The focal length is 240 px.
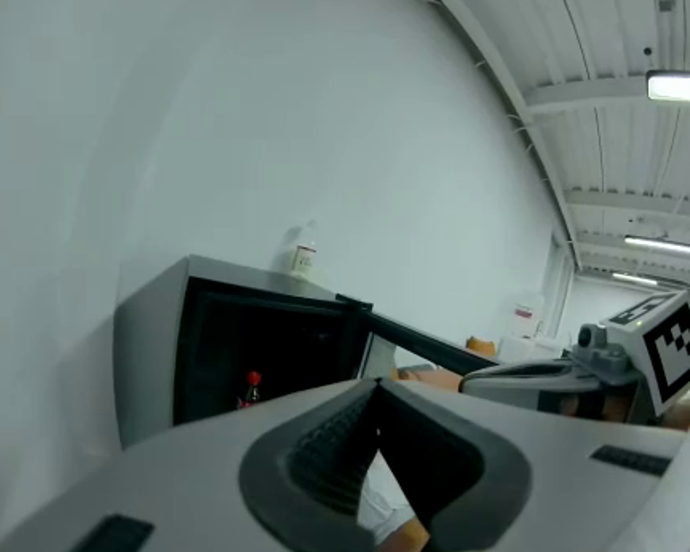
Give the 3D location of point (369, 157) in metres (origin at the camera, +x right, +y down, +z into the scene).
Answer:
(0.096, -0.494, 0.926)

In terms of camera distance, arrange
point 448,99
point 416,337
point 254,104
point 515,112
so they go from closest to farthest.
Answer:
point 416,337, point 254,104, point 448,99, point 515,112

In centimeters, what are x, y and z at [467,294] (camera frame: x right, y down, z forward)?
(85.0, 13.6, 155.4)

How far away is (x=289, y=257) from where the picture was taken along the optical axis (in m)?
0.843

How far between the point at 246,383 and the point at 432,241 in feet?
3.555

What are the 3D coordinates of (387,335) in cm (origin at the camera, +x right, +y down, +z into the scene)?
(8.7, 12.7, 49.4)

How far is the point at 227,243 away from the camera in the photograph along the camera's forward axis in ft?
2.369

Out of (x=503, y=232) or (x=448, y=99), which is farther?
(x=503, y=232)

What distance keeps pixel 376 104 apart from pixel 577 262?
251.46 inches

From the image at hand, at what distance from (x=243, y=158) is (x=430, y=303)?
1169 millimetres

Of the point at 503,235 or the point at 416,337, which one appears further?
the point at 503,235

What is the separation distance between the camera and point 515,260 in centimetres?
200.1

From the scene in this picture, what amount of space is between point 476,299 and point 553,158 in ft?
7.062

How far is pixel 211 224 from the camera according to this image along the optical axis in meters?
0.683

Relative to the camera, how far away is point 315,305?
20.95 inches

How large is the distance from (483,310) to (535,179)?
171.5cm

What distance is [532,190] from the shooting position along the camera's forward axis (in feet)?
6.717

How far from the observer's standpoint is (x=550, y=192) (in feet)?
8.192

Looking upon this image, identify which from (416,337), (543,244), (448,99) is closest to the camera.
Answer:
(416,337)

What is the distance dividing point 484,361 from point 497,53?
1.898 meters

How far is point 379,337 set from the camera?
0.534 m

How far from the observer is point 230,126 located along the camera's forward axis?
637 millimetres

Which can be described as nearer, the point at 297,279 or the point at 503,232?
the point at 297,279
